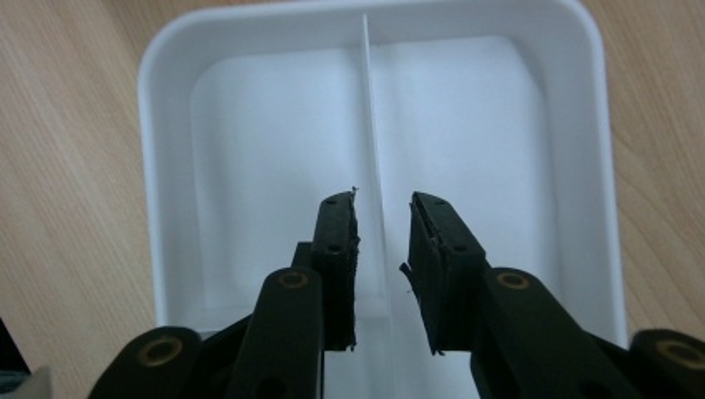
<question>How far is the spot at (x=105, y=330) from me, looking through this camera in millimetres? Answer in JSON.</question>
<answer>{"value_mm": 153}</answer>
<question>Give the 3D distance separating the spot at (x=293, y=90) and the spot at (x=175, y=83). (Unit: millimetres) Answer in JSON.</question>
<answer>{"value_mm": 49}</answer>
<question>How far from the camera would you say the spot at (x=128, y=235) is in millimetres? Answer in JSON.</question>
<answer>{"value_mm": 154}</answer>
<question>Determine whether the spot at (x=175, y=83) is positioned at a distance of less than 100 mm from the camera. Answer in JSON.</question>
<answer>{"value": false}</answer>
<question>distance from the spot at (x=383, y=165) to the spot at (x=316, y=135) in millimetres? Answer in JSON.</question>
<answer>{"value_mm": 31}</answer>
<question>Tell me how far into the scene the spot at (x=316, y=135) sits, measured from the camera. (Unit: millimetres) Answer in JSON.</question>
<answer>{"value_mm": 153}</answer>
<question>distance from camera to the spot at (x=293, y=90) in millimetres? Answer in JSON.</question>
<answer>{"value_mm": 153}</answer>
